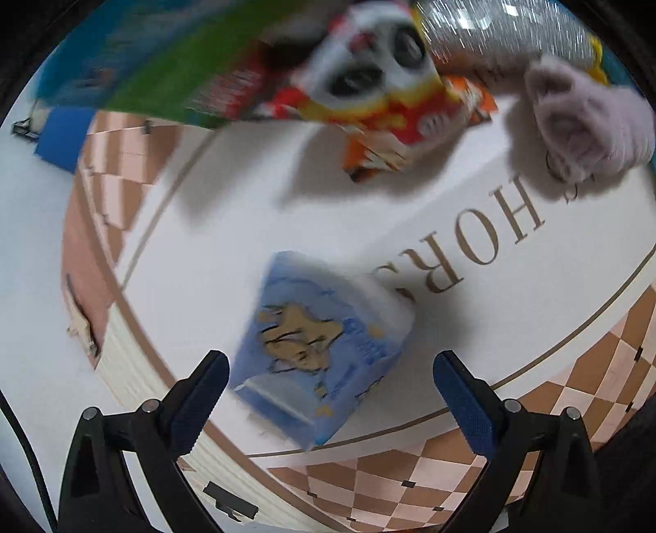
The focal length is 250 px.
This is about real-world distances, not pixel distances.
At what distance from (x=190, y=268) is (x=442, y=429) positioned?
8.23 inches

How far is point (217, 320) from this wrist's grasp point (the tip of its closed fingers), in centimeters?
8.6

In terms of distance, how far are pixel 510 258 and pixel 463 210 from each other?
0.04 metres

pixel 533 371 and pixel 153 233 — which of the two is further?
pixel 153 233

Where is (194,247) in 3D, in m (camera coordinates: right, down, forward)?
(-0.094, -0.021, 0.155)

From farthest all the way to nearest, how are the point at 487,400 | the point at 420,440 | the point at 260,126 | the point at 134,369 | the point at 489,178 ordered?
the point at 134,369, the point at 420,440, the point at 260,126, the point at 489,178, the point at 487,400

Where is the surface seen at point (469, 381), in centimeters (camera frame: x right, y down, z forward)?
(5.3, 3.9, 8.0)

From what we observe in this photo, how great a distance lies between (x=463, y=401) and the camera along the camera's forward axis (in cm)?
7.7

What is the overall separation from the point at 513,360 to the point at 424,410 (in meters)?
0.06

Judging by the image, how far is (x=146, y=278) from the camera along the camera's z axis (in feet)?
0.59

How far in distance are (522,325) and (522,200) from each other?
0.07 metres

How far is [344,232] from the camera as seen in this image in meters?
0.12

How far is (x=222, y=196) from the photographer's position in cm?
13.9

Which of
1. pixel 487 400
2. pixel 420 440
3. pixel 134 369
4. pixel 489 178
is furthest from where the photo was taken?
pixel 134 369

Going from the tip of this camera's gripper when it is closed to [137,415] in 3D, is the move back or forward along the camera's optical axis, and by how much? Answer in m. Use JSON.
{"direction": "back", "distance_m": 0.077}

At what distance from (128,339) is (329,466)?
256 mm

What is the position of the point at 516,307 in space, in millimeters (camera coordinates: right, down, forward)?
(100, 16, 108)

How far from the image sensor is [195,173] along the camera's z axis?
0.14 meters

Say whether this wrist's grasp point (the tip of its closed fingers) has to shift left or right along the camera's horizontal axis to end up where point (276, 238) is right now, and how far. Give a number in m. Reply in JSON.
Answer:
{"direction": "left", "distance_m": 0.029}

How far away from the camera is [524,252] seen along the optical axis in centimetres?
10.0

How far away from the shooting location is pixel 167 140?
0.457ft

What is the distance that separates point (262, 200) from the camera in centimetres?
13.3

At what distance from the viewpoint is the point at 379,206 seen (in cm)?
11.7

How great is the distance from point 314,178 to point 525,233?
113 millimetres

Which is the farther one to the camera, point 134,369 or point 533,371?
point 134,369

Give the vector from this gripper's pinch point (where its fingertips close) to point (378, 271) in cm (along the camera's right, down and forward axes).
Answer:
(2.4, -3.8, -0.5)

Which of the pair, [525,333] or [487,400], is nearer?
[487,400]
